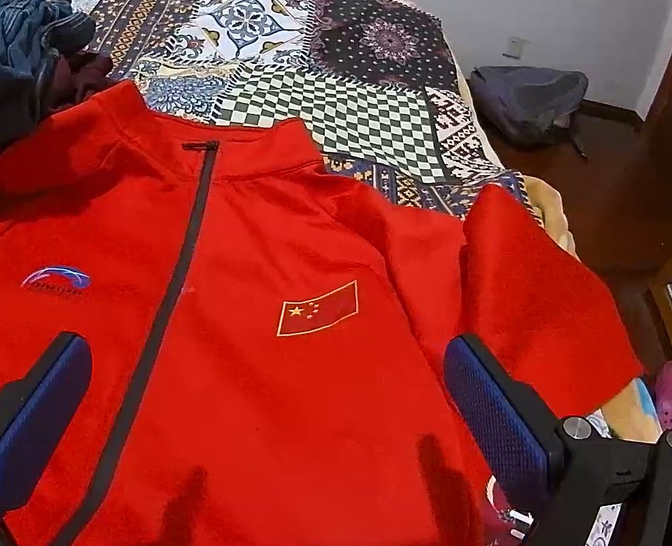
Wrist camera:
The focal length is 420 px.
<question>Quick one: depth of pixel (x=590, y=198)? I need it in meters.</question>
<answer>approximately 1.258 meters</answer>
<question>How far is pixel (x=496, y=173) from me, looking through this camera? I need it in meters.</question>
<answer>approximately 0.412 meters</answer>
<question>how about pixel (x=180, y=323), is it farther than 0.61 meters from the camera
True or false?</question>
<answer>false</answer>
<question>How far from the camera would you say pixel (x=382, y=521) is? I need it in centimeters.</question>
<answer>approximately 16.0 centimeters</answer>
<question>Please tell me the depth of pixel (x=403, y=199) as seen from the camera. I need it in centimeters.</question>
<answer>approximately 40.5 centimeters</answer>
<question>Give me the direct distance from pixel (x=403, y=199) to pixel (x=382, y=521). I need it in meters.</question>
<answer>approximately 0.307 meters</answer>
